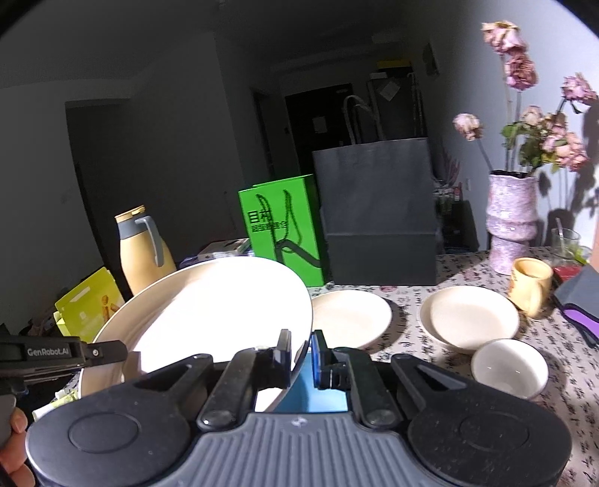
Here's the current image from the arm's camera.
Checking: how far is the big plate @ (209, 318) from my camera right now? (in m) The big plate @ (209, 318) sits about 0.212 m away.
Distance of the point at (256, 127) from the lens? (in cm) I'd estimate 320.2 cm.
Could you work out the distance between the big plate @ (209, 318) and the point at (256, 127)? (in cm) About 356.3 cm.
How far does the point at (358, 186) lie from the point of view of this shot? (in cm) 58.1 cm from the camera.
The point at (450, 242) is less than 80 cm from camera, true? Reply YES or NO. NO
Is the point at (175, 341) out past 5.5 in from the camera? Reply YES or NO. YES
